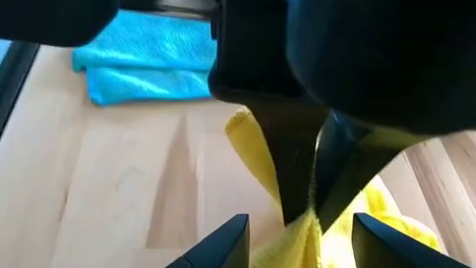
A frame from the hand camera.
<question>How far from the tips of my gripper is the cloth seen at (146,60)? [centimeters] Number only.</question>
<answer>21.8</answer>
